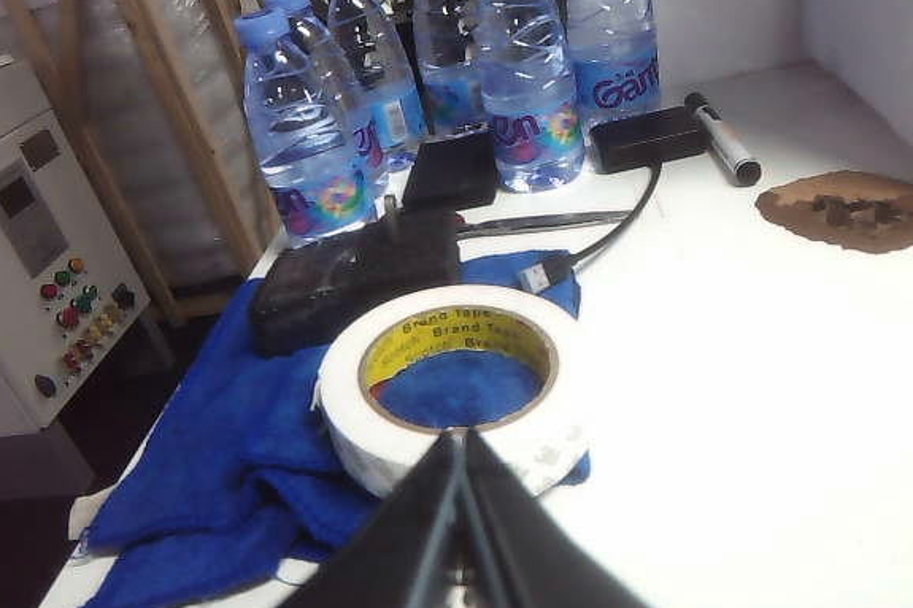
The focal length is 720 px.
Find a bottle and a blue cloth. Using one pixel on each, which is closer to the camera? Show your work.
Bottle: at (526, 73), depth ≈ 48.4 cm
Blue cloth: at (237, 488), depth ≈ 31.8 cm
Depths: 31.8 < 48.4
Closer: blue cloth
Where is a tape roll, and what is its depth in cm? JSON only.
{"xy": [540, 440], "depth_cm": 27.4}
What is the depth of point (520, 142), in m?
0.51
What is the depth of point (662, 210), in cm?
46.1
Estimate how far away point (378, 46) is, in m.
0.59
